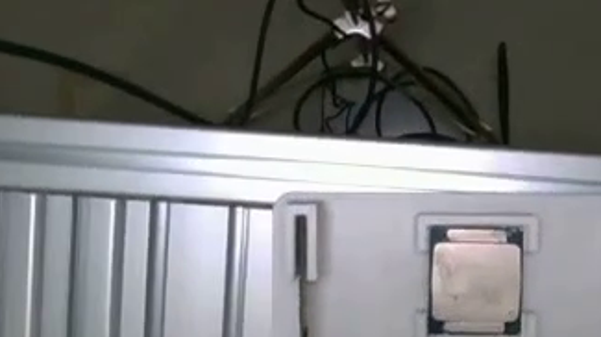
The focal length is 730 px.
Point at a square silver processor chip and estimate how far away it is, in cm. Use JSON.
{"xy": [476, 263], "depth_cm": 34.6}
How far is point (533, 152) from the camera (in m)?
0.367
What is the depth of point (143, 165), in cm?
36.4
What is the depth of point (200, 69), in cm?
121.2
